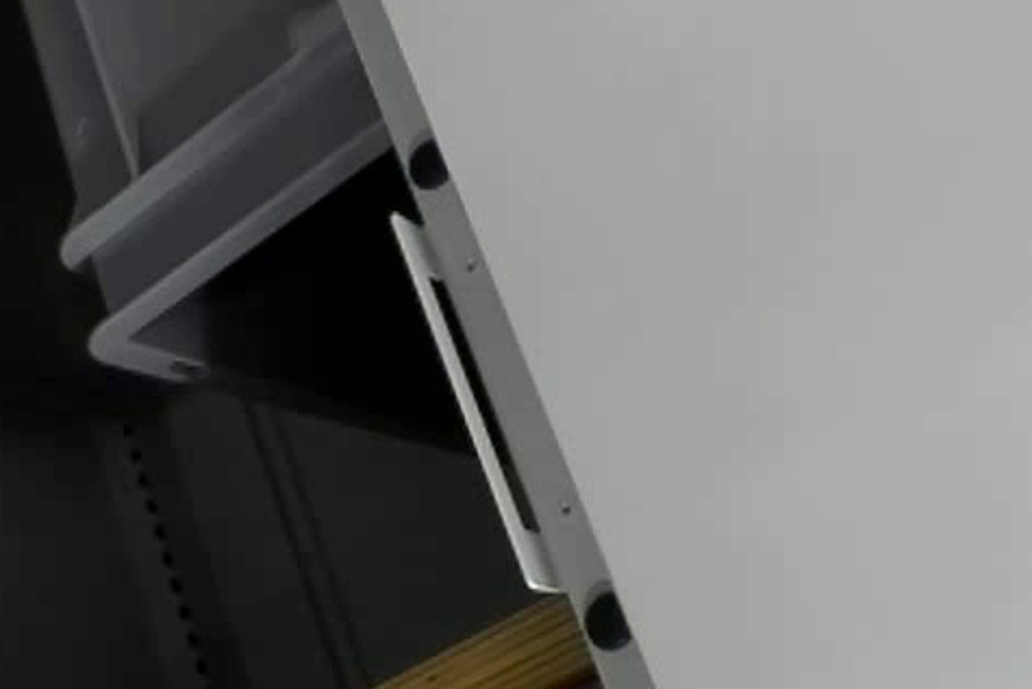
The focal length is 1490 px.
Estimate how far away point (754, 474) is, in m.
0.362
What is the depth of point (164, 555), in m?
1.304
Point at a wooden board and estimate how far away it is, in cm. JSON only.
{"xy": [498, 674], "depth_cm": 43.8}
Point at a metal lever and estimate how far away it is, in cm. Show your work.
Location: (411, 235)
Endpoints: (401, 215), (544, 589)
Apparent span = √((544 − 401)² + (589 − 215)²) = 400 px
Physical span ≈ 11.6 cm
Depth = focal length × physical span / apparent span = 1490 × 11.6 / 400 = 43.2 cm
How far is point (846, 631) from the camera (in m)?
0.348
